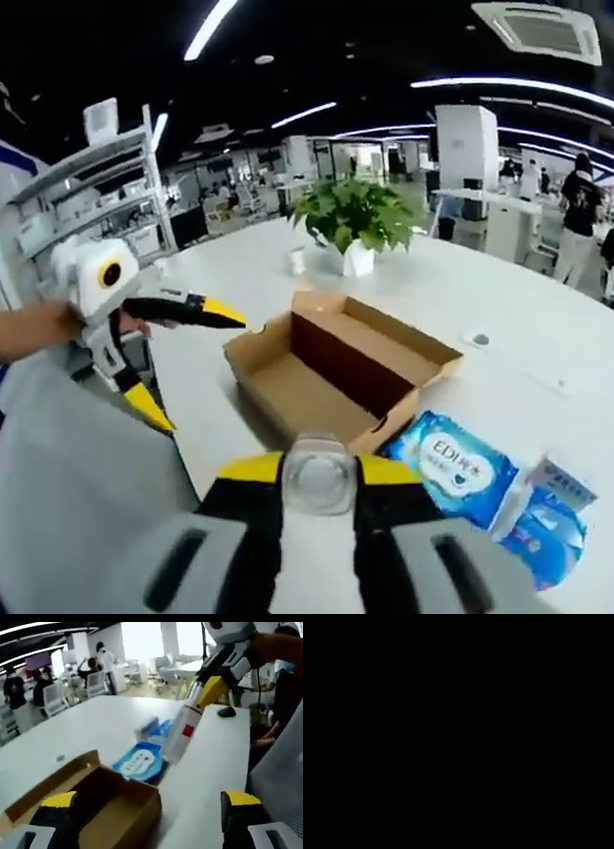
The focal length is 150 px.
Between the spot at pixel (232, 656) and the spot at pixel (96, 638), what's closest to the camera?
Pretty sure it's the spot at pixel (232, 656).
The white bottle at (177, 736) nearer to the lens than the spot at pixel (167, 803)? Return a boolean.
True
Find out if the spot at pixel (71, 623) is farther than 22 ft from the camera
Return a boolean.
False
